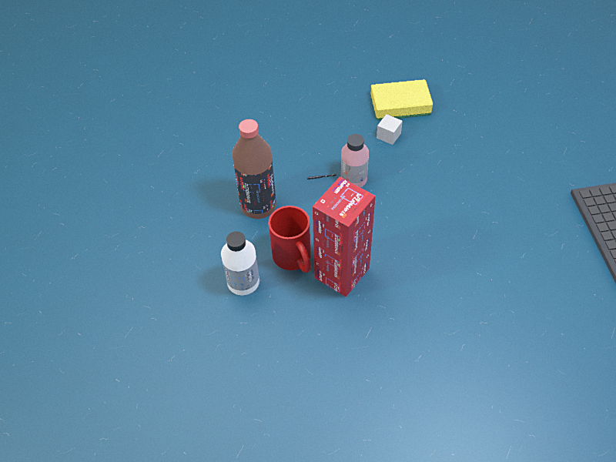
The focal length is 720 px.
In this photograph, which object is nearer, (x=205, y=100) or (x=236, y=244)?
(x=236, y=244)

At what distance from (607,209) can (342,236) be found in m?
0.524

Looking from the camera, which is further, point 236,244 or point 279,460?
point 236,244

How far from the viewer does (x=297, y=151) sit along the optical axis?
140.4 centimetres

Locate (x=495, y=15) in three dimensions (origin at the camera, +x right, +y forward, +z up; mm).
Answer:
(424, 1633, 488)

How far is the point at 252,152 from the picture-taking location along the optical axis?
1.183 meters

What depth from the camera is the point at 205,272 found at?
1243 mm

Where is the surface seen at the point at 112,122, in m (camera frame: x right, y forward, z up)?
(-0.396, 1.463, 0.220)

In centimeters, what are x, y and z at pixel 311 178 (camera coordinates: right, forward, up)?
(0.7, 135.8, 9.9)

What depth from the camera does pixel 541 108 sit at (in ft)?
4.777

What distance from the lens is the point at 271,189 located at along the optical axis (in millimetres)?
1266

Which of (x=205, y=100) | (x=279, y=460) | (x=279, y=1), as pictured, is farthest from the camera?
(x=279, y=1)

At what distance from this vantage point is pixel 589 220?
127.3 cm

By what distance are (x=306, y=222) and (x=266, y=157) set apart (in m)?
0.127

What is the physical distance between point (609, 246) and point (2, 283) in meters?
1.041

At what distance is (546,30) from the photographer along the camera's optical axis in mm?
1598

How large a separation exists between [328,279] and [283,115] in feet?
1.360

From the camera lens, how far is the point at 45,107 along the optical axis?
1492 millimetres

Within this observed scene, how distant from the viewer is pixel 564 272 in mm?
1226

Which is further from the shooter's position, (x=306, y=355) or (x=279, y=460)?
(x=306, y=355)

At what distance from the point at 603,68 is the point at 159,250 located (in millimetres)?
990

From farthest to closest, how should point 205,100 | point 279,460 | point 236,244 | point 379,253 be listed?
point 205,100
point 379,253
point 236,244
point 279,460

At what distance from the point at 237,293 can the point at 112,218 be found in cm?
28.9
